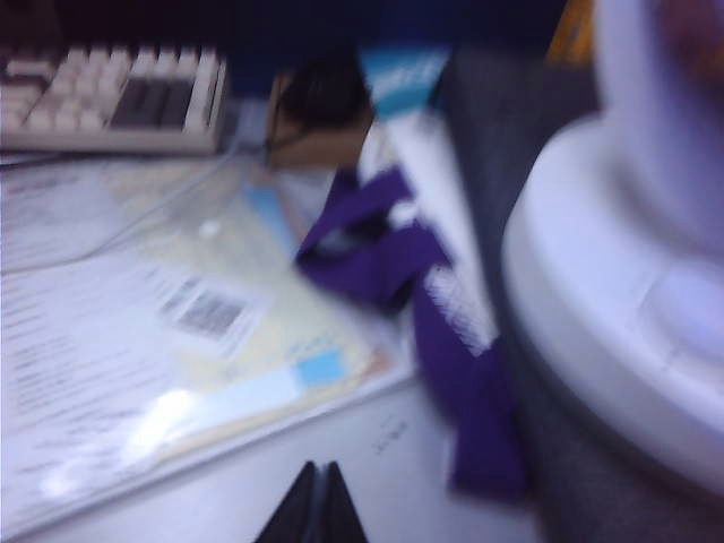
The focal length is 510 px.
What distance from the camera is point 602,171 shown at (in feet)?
0.82

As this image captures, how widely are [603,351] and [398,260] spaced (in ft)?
0.42

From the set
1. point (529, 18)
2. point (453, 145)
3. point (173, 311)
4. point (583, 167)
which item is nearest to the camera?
point (583, 167)

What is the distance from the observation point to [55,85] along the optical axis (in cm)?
45.4

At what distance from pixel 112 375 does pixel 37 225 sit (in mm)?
156

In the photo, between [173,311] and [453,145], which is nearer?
[173,311]

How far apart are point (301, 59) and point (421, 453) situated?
46.3 cm

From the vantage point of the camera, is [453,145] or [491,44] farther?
[491,44]

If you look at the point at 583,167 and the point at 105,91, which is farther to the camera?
the point at 105,91

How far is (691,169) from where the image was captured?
203 millimetres

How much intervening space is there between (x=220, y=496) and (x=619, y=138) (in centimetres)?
22.5

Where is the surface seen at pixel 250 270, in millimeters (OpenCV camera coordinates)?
(-75, 1, 329)

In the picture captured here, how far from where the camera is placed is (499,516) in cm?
22.5

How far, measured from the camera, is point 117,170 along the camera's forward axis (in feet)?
1.37

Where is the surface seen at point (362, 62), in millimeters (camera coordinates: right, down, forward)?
(-6, -213, 532)

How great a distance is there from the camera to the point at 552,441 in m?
0.21

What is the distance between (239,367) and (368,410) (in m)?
0.07

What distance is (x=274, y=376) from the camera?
0.871 feet

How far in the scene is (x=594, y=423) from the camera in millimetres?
203

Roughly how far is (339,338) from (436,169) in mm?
136

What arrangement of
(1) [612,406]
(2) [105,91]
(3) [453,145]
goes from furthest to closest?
(2) [105,91], (3) [453,145], (1) [612,406]

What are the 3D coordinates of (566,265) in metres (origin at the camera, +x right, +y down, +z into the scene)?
(0.081, -0.002, 0.211)

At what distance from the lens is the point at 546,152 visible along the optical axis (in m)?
0.27
